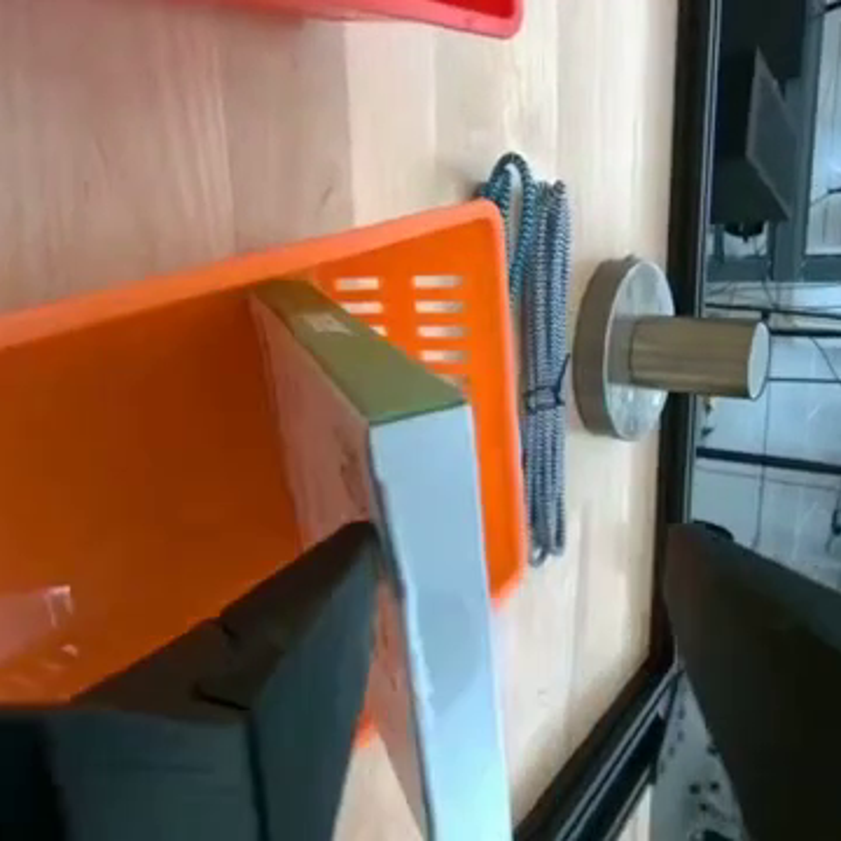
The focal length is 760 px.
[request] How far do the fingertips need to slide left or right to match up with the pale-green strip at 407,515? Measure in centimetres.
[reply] 1.5 cm left
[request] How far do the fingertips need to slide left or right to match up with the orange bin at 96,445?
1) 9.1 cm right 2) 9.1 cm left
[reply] 2
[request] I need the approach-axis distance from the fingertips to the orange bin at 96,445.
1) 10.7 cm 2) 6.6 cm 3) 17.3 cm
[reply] 2
